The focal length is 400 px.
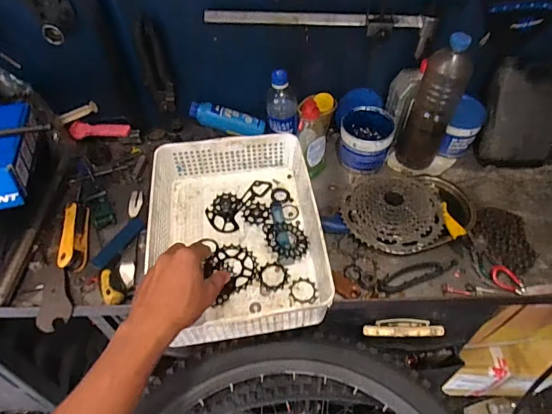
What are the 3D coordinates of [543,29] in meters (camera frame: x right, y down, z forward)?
(0.466, -0.310, 0.665)

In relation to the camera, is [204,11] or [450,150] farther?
[450,150]

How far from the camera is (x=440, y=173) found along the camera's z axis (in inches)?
30.32

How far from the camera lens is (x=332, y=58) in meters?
0.763

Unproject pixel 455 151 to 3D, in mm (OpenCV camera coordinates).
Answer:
(361, -111, 777)

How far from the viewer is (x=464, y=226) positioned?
67.1 centimetres

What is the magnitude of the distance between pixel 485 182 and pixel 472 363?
0.489 metres

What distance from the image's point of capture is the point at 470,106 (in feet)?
2.503

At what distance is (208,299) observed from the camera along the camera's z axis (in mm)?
450

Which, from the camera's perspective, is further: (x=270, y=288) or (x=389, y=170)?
(x=389, y=170)

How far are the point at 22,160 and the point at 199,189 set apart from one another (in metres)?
0.267

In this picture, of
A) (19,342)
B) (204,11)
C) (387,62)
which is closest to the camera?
(204,11)

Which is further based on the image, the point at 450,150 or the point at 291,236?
the point at 450,150

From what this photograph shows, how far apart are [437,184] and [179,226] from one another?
471 mm

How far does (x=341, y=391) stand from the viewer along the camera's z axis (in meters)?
0.689

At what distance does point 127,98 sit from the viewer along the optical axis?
0.814 meters

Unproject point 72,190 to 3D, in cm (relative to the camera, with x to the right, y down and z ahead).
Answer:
(-38.9, -3.2, 78.5)

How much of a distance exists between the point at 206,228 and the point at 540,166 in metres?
0.670

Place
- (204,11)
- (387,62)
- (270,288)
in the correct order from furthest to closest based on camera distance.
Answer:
(387,62)
(204,11)
(270,288)

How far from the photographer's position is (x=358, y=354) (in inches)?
26.00

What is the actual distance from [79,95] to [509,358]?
1129 millimetres

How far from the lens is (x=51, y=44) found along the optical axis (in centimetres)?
69.9

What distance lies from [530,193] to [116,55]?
82.1 cm
